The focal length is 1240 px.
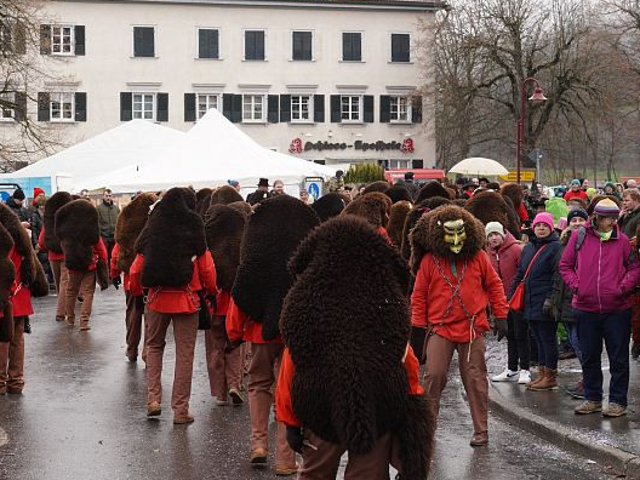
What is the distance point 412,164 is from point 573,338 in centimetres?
5345

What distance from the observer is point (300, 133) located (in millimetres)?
65755

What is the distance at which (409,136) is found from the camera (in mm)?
67322

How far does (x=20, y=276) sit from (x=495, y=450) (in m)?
4.77

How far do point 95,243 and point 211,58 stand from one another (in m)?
47.3

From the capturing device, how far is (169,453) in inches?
383

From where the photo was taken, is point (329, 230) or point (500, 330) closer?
point (329, 230)

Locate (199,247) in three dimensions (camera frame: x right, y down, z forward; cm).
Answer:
(-108, 7, 1111)

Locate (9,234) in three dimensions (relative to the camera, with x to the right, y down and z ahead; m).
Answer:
(-2.86, -0.04, 11.29)

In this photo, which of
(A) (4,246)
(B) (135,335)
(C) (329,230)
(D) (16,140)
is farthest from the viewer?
(D) (16,140)

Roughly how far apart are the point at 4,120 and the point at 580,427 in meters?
52.3

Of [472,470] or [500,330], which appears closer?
[472,470]

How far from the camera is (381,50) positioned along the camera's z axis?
220ft

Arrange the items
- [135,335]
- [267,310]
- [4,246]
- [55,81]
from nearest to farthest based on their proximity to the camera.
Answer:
1. [267,310]
2. [4,246]
3. [135,335]
4. [55,81]

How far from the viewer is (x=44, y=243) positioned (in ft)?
65.7

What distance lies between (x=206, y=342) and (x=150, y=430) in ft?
5.44

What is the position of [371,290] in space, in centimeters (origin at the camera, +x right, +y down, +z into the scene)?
(25, 24, 616)

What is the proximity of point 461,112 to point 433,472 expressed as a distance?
5467 centimetres

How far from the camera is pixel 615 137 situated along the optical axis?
227 feet

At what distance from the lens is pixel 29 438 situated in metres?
10.3

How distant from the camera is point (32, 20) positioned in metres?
37.8

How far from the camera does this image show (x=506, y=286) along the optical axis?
43.6ft

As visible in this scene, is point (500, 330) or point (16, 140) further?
point (16, 140)
